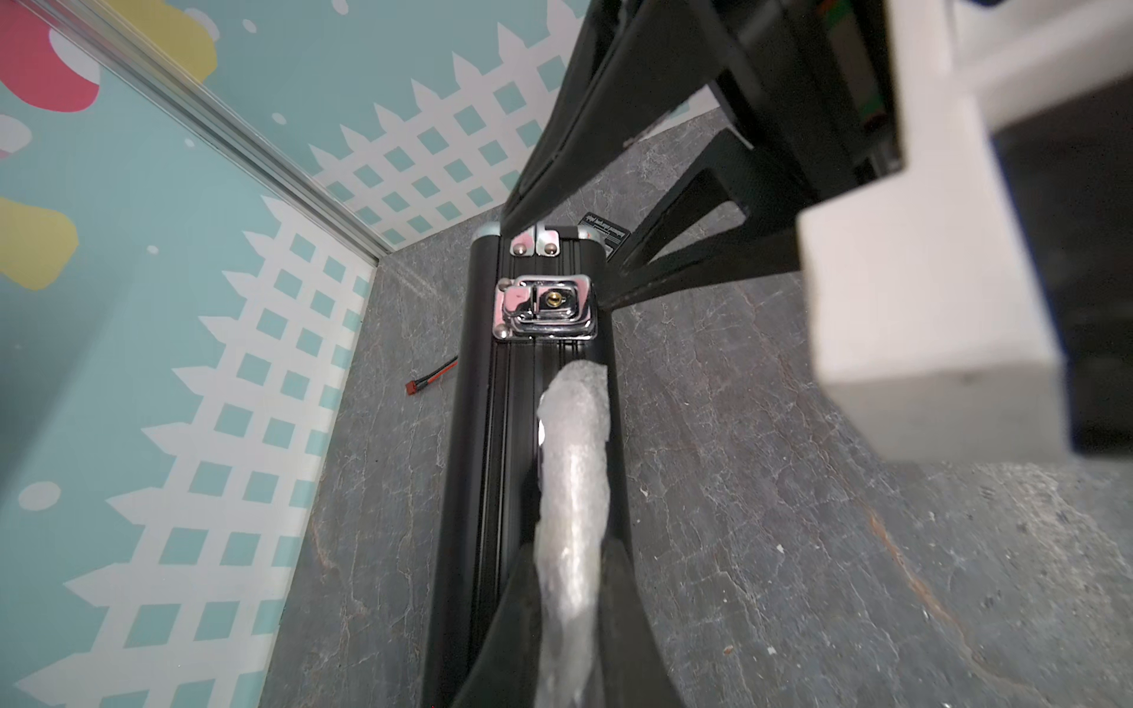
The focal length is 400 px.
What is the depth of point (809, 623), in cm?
23.4
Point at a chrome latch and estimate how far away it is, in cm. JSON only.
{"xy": [544, 305], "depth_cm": 15.0}
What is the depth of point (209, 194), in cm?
47.3
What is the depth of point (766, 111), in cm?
9.3
